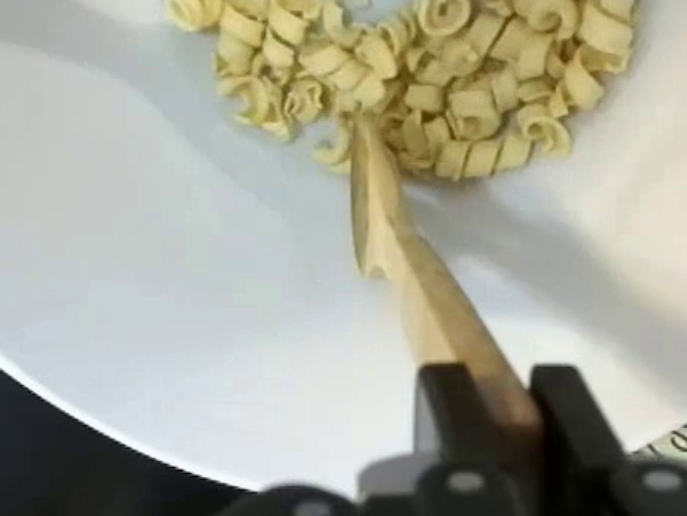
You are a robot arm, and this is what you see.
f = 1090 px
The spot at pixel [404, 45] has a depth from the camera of 41 cm.
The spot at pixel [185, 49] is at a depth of 44 cm.
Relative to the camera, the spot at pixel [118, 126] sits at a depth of 41 cm.
